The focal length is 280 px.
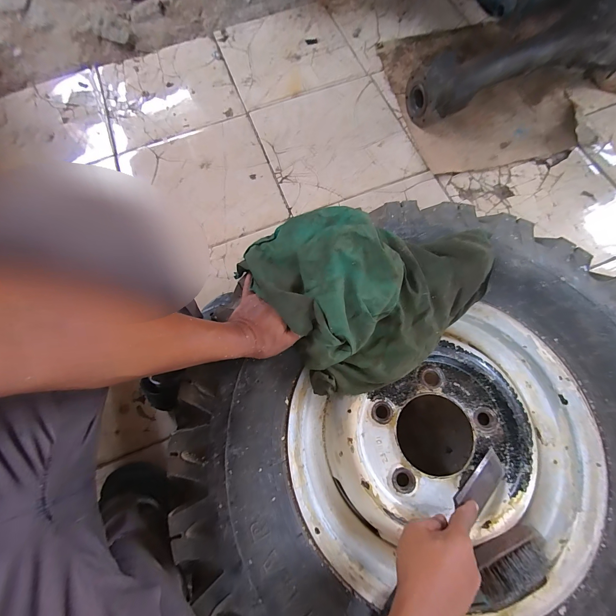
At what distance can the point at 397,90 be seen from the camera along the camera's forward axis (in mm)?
853

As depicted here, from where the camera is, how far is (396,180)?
2.450ft

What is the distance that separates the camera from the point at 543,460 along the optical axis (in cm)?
42.9

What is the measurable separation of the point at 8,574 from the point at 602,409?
2.282 ft

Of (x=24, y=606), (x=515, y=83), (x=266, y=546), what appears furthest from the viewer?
(x=515, y=83)

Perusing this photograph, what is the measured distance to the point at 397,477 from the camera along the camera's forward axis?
0.410 m

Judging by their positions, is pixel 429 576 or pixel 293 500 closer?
pixel 429 576

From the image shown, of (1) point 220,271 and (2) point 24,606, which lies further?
(1) point 220,271

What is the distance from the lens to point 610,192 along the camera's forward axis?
0.711 meters

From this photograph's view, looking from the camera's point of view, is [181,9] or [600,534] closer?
[600,534]

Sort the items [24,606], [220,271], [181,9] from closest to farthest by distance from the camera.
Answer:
1. [24,606]
2. [220,271]
3. [181,9]

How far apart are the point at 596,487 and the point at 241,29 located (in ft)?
4.848

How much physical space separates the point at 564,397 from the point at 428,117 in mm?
750

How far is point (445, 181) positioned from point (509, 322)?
0.473 m

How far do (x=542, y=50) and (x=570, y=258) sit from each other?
0.700 metres

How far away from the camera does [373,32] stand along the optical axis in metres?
0.915

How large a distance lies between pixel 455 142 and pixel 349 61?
0.448 metres

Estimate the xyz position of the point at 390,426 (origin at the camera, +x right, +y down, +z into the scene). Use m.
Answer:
(0.127, 0.183, 0.428)

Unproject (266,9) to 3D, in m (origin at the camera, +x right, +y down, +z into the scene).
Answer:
(-0.144, -1.040, 0.975)

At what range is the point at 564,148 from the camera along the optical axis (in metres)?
0.751

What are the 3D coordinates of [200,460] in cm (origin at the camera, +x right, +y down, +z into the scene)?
(-14.7, 20.9, 38.5)

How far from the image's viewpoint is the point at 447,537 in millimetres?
288

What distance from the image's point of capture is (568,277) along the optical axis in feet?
1.397
